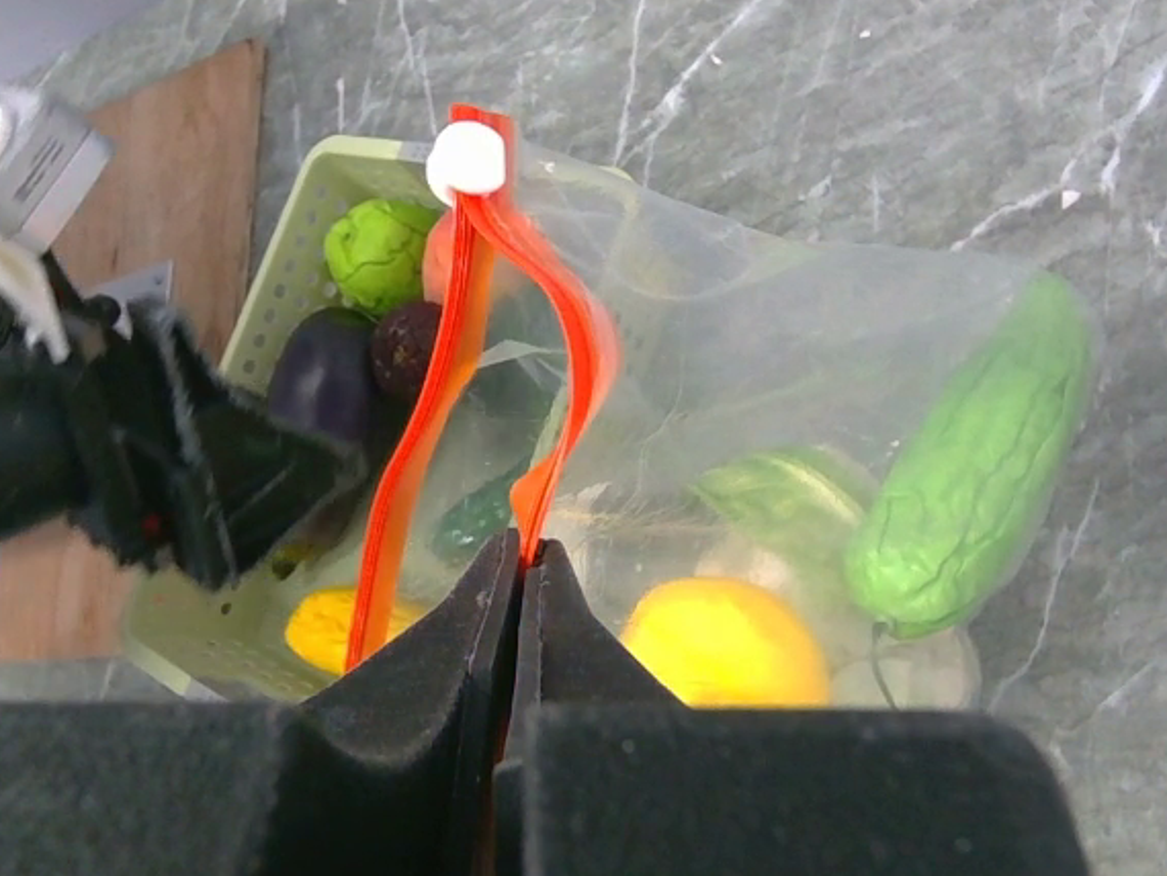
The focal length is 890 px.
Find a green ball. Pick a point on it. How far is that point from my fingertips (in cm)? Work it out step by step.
Where the fingertips would meet: at (524, 554), depth ≈ 14.9 cm
Green ball: at (377, 240), depth ≈ 46.7 cm
Ahead = object depth − fingertip depth = 46.7 − 14.9 = 31.8 cm
Right of the fingertips ≈ -9.0 cm
Down from the fingertips ≈ -12.5 cm
Straight-line distance = √(ahead² + right² + down²) = √(31.8² + (-9.0)² + (-12.5)²) = 35.3 cm
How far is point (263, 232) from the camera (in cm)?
60.8
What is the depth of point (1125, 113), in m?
0.378
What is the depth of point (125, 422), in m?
0.280
